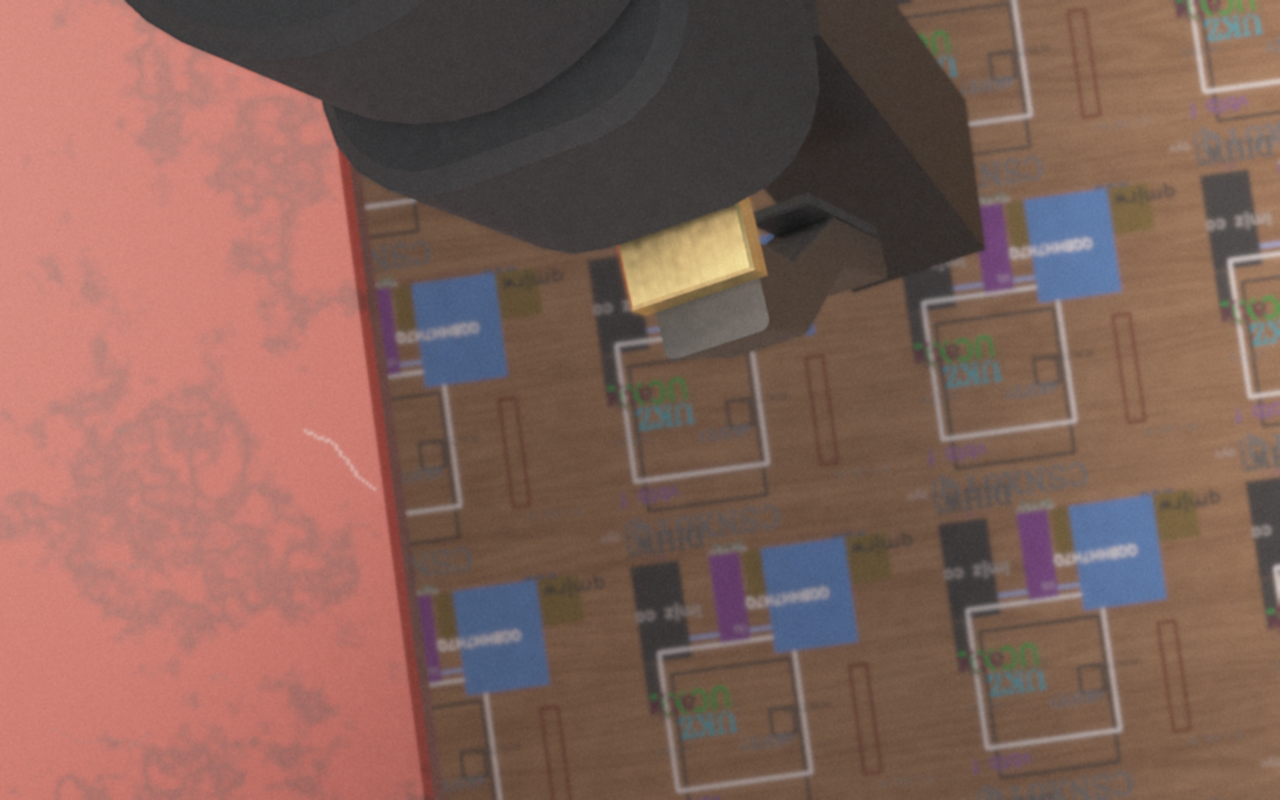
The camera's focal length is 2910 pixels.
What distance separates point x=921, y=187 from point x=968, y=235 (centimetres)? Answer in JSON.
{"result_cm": 1.8}
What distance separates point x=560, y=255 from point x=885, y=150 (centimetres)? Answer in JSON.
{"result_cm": 92.9}
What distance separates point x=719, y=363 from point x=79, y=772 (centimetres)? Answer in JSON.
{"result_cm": 84.8}
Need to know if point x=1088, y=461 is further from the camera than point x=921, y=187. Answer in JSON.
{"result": true}
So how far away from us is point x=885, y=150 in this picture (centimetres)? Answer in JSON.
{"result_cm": 50.5}
